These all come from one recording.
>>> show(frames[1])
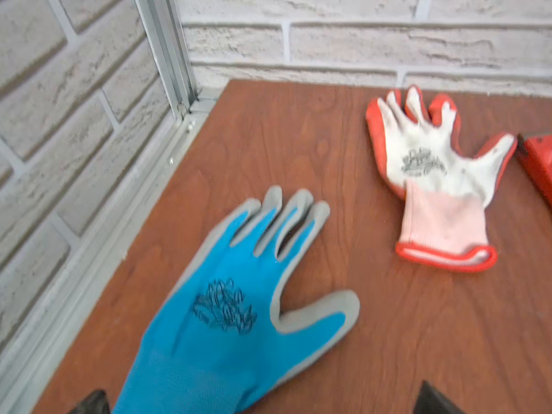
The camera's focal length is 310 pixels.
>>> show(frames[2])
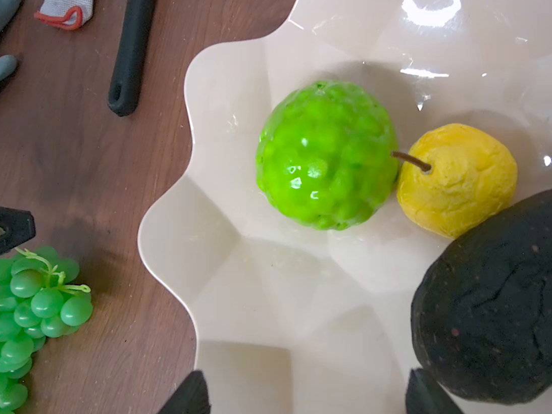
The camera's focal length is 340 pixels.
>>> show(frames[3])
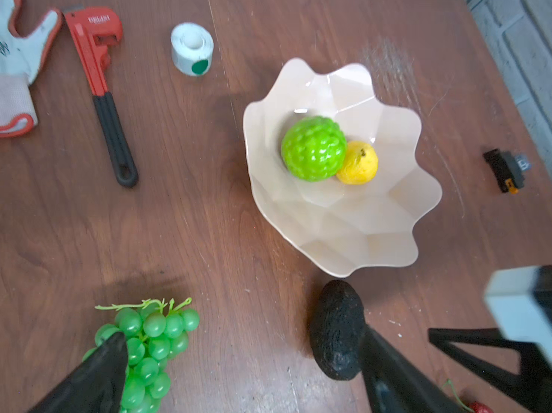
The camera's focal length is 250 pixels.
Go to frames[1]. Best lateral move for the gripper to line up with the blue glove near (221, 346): left.
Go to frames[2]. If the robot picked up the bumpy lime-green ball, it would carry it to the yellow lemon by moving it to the right in the frame.
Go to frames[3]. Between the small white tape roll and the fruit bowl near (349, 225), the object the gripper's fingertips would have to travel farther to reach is the small white tape roll.
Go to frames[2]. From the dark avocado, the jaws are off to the left as seen in the photo.
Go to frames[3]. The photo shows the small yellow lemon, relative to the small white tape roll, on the right.
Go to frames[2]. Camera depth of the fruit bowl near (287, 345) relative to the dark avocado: farther.
